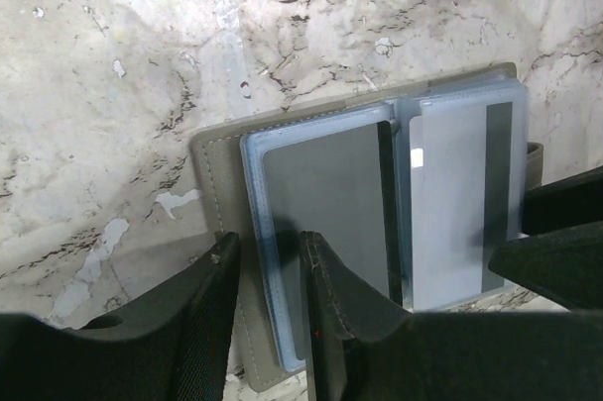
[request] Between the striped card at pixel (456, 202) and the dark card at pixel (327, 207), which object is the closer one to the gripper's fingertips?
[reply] dark card
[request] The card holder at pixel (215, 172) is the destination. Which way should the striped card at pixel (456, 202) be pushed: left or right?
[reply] left
